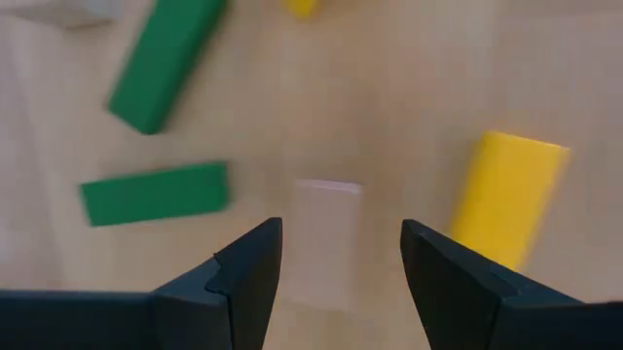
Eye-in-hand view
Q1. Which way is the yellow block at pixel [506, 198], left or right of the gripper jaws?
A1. Right, as far as I can tell.

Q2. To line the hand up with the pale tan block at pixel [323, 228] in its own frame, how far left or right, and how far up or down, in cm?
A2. You'd move 0.5 cm to the left and 3.6 cm down.

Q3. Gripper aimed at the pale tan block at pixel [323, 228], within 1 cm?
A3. No

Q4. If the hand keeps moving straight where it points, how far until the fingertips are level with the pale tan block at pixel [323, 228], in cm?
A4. Estimated 6.6 cm.

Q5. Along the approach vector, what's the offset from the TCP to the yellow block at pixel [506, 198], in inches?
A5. 1.6 in in the pointing direction.

